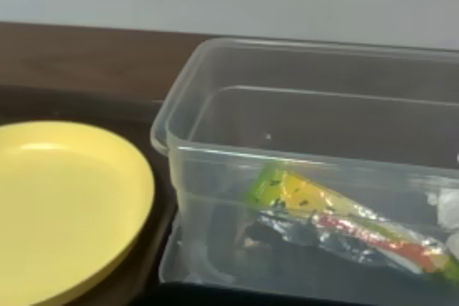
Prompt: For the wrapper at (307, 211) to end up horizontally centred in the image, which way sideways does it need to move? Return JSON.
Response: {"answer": "left"}

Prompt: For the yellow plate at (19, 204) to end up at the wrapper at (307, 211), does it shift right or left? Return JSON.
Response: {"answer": "right"}

